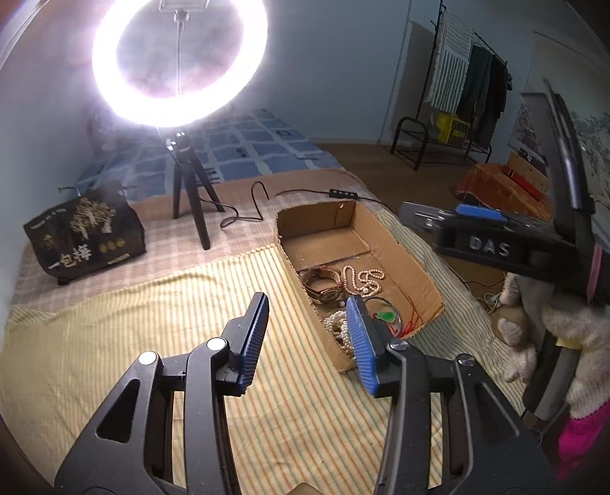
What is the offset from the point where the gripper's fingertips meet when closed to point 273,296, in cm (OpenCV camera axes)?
(-4.6, 4.6, 20.5)

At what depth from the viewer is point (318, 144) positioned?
1.825 m

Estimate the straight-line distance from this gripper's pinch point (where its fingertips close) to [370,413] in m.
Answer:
0.209

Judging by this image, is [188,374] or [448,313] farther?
[448,313]

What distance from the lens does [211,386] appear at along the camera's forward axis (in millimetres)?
57

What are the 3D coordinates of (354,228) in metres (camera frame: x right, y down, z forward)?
(0.095, -0.024, 0.454)

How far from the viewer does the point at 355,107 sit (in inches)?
68.42

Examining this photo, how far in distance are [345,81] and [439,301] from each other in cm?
184.6

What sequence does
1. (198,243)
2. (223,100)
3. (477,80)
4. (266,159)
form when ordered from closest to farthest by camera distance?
(223,100)
(198,243)
(266,159)
(477,80)

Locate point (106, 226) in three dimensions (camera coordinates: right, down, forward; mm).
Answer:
(-334, -23, 289)

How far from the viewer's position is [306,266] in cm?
37.5

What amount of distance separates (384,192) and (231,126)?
37.00 inches

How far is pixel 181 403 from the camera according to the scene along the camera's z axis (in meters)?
0.198

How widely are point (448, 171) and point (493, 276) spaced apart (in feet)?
4.441

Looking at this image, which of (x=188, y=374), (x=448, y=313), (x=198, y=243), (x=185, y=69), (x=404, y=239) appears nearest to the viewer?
(x=188, y=374)

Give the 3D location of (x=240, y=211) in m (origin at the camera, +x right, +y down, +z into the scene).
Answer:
(-0.138, -0.062, 0.481)

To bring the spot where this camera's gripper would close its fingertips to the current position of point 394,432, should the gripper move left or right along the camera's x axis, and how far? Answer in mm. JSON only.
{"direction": "right", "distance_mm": 23}

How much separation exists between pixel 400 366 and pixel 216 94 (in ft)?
1.215

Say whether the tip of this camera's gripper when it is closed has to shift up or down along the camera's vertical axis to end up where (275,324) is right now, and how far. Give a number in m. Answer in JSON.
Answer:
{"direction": "down", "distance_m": 0.079}

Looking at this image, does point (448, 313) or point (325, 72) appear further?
point (325, 72)

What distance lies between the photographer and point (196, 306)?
0.302 meters

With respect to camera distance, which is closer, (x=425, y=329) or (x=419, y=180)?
(x=425, y=329)

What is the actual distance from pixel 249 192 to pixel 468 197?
156.0 cm

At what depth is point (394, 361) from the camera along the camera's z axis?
7.1 cm

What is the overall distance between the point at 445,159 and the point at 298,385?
2668mm

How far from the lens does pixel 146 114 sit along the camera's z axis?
0.238 m

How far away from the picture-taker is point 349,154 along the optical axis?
5.755 ft
